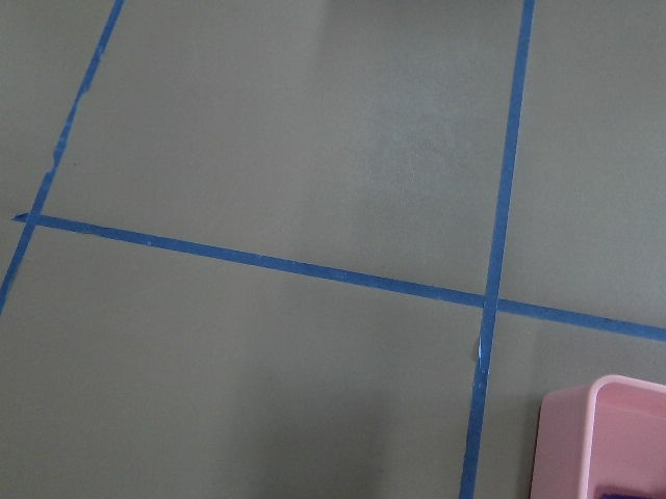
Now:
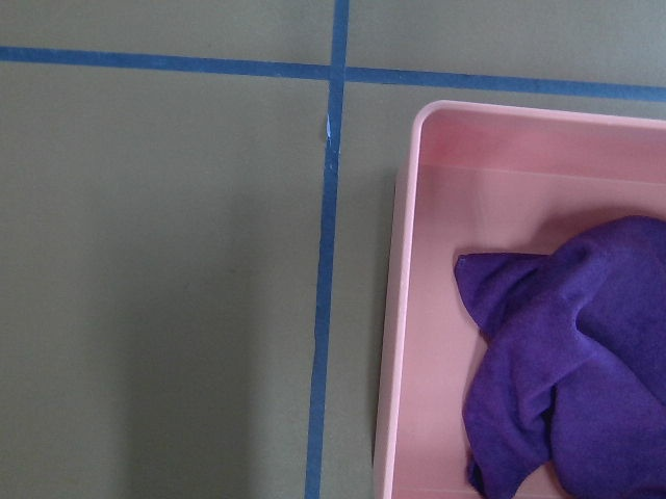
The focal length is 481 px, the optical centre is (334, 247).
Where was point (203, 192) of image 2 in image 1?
[362, 392]
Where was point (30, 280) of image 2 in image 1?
[201, 449]
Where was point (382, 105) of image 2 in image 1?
[529, 336]
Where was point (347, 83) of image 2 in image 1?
[498, 312]
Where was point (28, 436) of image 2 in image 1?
out of view
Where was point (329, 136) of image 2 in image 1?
[479, 357]
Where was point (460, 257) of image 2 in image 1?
[603, 496]
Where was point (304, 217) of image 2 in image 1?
[451, 430]
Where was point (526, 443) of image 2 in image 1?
out of view
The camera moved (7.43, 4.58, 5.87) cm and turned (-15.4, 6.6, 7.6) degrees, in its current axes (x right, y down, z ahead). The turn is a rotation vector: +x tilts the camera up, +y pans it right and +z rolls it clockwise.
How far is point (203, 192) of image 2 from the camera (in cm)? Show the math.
In image 1: (362, 392)
Lens distortion: small
Without the rotation = (362, 392) rotated by (15.4, -6.6, -7.6) degrees = (316, 258)
Parallax in x = 316 − 203 = 113 px
Pixels from centre = 316 − 334 = -18 px
Depth = (focal length × move right − pixels from centre × move ahead) ÷ parallax = (481 × 7.43 − (-18) × 5.87) ÷ 113 = (3573.83 − (-105.66)) ÷ 113 = 3679.49 ÷ 113 = 32.6 cm
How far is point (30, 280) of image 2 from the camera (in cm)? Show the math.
In image 1: (201, 449)
Lens distortion: small
Without the rotation = (201, 449) rotated by (15.4, -6.6, -7.6) degrees = (171, 332)
Parallax in x = 171 − 30 = 141 px
Pixels from centre = 171 − 334 = -163 px
Depth = (focal length × move right − pixels from centre × move ahead) ÷ parallax = (481 × 7.43 − (-163) × 5.87) ÷ 141 = (3573.83 − (-956.81)) ÷ 141 = 4530.64 ÷ 141 = 32.1 cm
